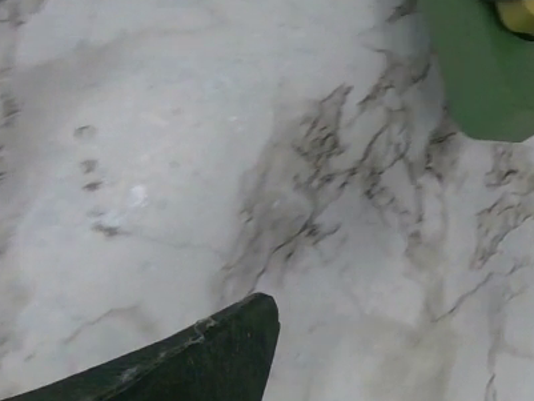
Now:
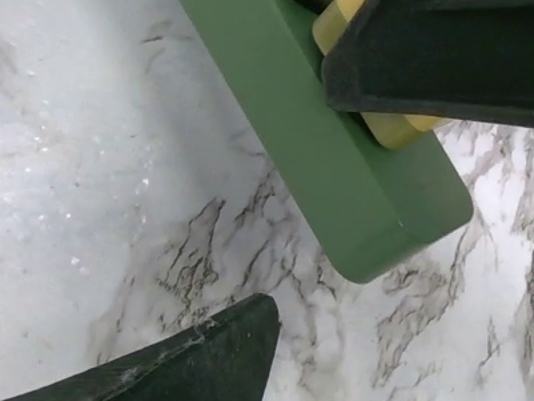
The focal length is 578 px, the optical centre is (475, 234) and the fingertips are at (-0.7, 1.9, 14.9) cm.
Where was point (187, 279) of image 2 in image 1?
[317, 148]
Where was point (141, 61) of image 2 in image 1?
out of view
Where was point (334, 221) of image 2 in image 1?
[465, 91]
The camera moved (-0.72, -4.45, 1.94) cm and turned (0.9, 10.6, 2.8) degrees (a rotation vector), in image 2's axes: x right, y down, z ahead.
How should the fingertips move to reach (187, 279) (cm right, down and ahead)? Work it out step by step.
Match in image 1: (317, 148)
Lens distortion: small
Without the rotation = (317, 148) rotated by (-0.9, -10.6, -2.8) degrees = (191, 162)
Disparity in y = 162 − 279 = -117 px
Pixels from centre = 162 − 234 = -72 px
Depth = (focal length × move down − pixels from centre × move ahead) / disparity = (578 × (-4.45) − (-72) × 1.94) / (-117) = (-2572.1 − (-139.68)) / (-117) = -2432.42 / (-117) = 20.8 cm
Right of the camera = (x − centre x) × depth / focal length = (187 − 475) × 20.8 / 578 = -10.4 cm
Down from the camera = (y − centre y) × depth / focal length = (279 − 234) × 20.8 / 578 = 1.6 cm
Offset = (right, down, depth) − fingertips = (-10.4, 1.6, 20.8) − (-0.7, 1.9, 14.9) = (-9.7, -0.3, 5.9) cm
Would closing now pinch that exact spot? no
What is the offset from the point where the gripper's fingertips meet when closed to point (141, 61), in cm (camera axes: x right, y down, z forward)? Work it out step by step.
Match in image 1: out of view, so can't triangulate
Estimated depth ≈ 21.1 cm
Right of the camera = (x − centre x) × depth / focal length = (141 − 475) × 21.1 / 578 = -12.2 cm
Down from the camera = (y − centre y) × depth / focal length = (61 − 234) × 21.1 / 578 = -6.3 cm
Offset = (right, down, depth) − fingertips = (-12.2, -6.3, 21.1) − (-0.7, 1.9, 14.9) = (-11.5, -8.2, 6.2) cm
Would closing now pinch that exact spot? no
